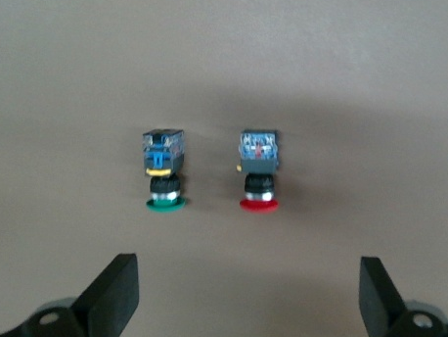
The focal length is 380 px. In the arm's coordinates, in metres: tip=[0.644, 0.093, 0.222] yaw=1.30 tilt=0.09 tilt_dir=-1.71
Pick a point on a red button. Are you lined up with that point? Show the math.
Red button: at (258, 169)
Going straight down, the gripper lands at: (284, 158)
Offset right in the image: about -0.022 m
Offset up in the image: about -0.005 m
Image right, in the arm's axes = (cos(yaw), sin(yaw)) = (cos(1.30), sin(1.30)) = (0.267, 0.964)
Image up, in the arm's axes = (-sin(yaw), cos(yaw)) = (-0.964, 0.267)
Move = offset right * image right + offset up * image up = -0.022 * (0.267, 0.964) + (-0.005) * (-0.964, 0.267) = (-0.001, -0.023) m
Target = tip + move = (0.644, 0.093) + (-0.001, -0.023) = (0.643, 0.070) m
Distance to move = sqrt((-0.001)^2 + (-0.023)^2) = 0.023 m
Lined up (within 0.02 m)? 0.023 >= 0.02, so no
